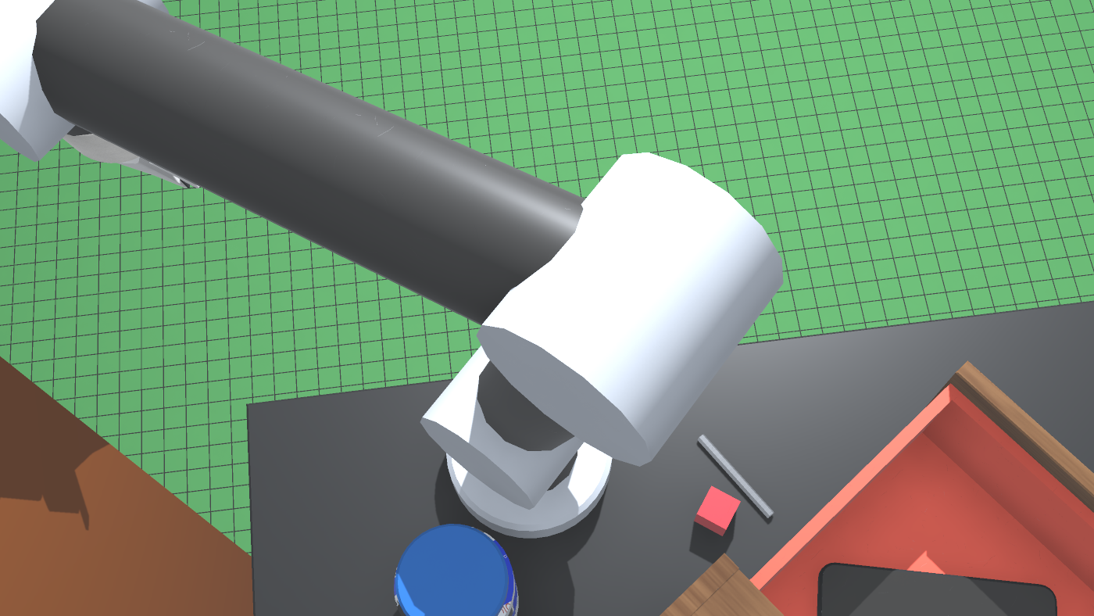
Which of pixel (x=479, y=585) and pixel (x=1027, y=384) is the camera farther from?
pixel (x=1027, y=384)
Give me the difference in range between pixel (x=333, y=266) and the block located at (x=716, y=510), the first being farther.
99.3 cm
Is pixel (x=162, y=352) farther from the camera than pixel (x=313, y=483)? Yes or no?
yes
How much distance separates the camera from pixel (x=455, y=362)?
188.8 cm
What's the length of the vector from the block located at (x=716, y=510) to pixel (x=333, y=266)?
111.6 cm
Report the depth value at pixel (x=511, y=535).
97.1 cm
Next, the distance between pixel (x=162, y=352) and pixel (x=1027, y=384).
131.4 cm
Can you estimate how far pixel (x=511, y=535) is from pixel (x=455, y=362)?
92.8 cm
